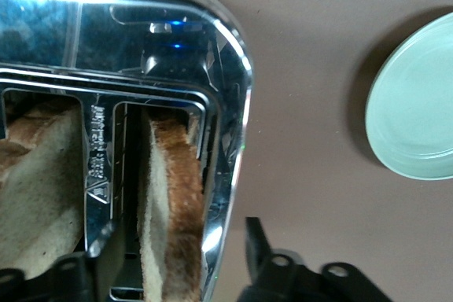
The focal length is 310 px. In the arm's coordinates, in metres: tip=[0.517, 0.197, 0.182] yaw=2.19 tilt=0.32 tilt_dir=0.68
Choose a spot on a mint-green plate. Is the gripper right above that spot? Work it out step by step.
Mint-green plate: pixel (414, 109)
Spot straight below the gripper: (190, 103)
Offset right in the picture ≈ 0.255 m
Offset up in the picture ≈ -0.014 m
Picture right, in the arm's axes = (cos(yaw), sin(yaw)) = (cos(2.19), sin(2.19)) = (-0.580, 0.814)
Picture up, in the arm's axes = (-sin(yaw), cos(yaw)) = (-0.814, -0.580)
Move = offset right × picture right + offset up × picture up = 0.255 × (-0.580, 0.814) + (-0.014) × (-0.814, -0.580) = (-0.137, 0.216) m
New position = tip + move = (0.517, 0.197) + (-0.137, 0.216) = (0.380, 0.413) m
Distance to move = √((-0.137)² + 0.216²) = 0.256 m
Lined up (within 0.02 m)? 0.256 ≥ 0.02, so no
